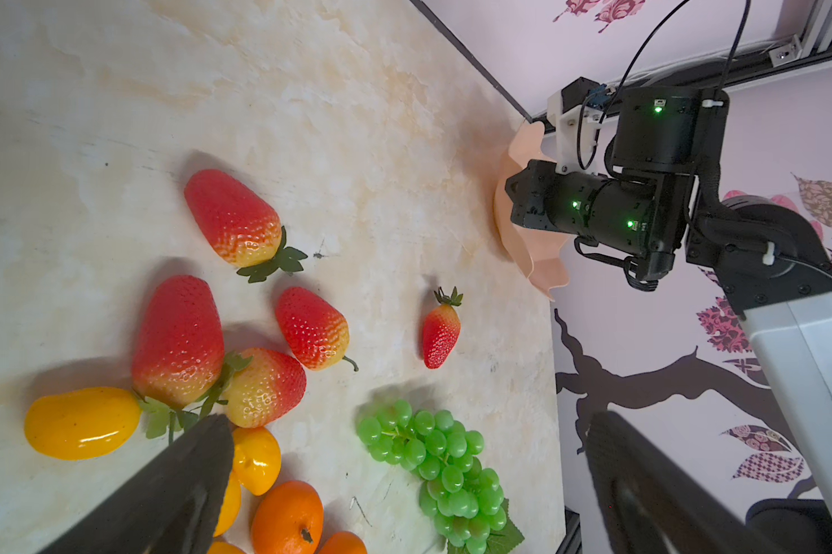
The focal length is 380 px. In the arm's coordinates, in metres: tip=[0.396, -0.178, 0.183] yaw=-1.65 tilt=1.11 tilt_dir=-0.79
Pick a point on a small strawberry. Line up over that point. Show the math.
Small strawberry: at (267, 388)
Where the gripper would land: (166, 392)
Gap right in the picture ≈ 0.051 m
Gap up in the picture ≈ -0.003 m
Picture right, in the arm's axes = (cos(yaw), sin(yaw)) = (cos(-1.65), sin(-1.65)) = (-0.079, -0.997)
Picture up, in the arm's axes = (-sin(yaw), cos(yaw)) = (0.997, -0.079)
Move = gap right × picture right + gap up × picture up = 0.051 × (-0.079, -0.997) + (-0.003) × (0.997, -0.079) = (-0.007, -0.051) m
Target = tip + move = (0.396, -0.178) + (-0.007, -0.051) = (0.389, -0.229) m
Length of the move = √((-0.007)² + (-0.051)²) = 0.051 m
Lined up before the move (within 0.02 m)? 0.051 ≥ 0.02, so no
